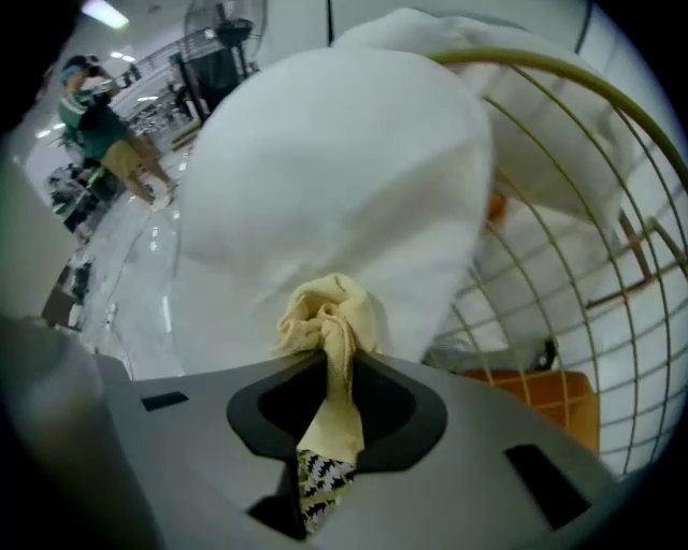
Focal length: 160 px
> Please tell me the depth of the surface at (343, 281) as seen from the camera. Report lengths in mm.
Approximately 106 millimeters.
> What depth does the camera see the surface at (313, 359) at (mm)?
Approximately 87 millimeters.
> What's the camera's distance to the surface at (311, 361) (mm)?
Approximately 84 millimeters.
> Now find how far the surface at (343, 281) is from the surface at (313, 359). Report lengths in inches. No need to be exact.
Approximately 2 inches.
